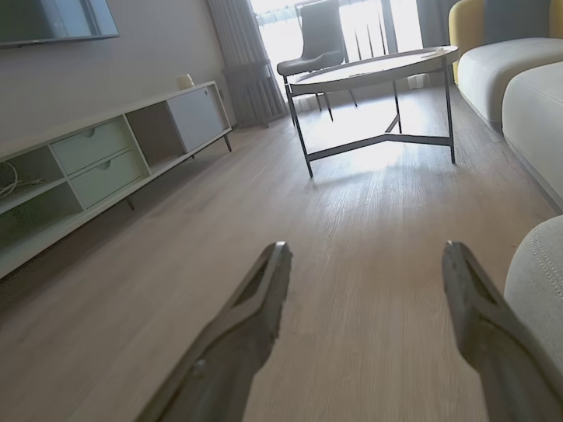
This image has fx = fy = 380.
Which is the more distant of point <445, 328> and point <178, 329>? Answer: Of the pair point <445, 328> and point <178, 329>, the one farther out is point <178, 329>.
What's the depth to point <130, 392>? Answer: The range from the camera to point <130, 392> is 37.9 in.
Tell which is farther away: point <246, 107> or point <113, 342>. Answer: For point <246, 107> versus point <113, 342>, the deeper object is point <246, 107>.
Depth ordering question: point <271, 403> in front of point <172, 255> relative to the camera? Yes or no? Answer: yes
Using depth, how far is point <130, 392> from point <445, 328>? Answer: The segment joining point <130, 392> and point <445, 328> has a length of 28.1 in.
what's the real distance point <246, 107> to point <172, 255> Answer: Point <172, 255> lies at a distance from point <246, 107> of about 90.4 in.
